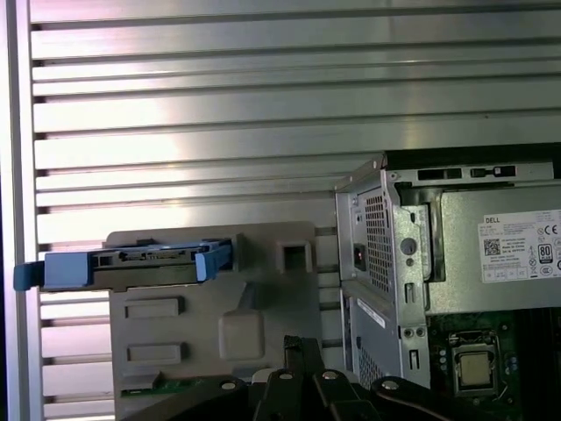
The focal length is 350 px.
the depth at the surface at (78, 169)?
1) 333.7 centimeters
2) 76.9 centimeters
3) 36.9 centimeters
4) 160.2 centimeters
3) 36.9 centimeters
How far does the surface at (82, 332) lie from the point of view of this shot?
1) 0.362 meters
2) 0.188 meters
1) 0.362 meters
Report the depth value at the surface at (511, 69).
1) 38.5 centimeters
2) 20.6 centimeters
1) 38.5 centimeters
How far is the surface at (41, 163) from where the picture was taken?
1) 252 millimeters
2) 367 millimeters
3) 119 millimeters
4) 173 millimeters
2) 367 millimeters
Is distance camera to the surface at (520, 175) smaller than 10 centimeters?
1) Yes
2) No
2) No
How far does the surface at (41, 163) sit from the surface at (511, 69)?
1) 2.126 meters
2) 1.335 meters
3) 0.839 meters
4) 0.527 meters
4) 0.527 meters
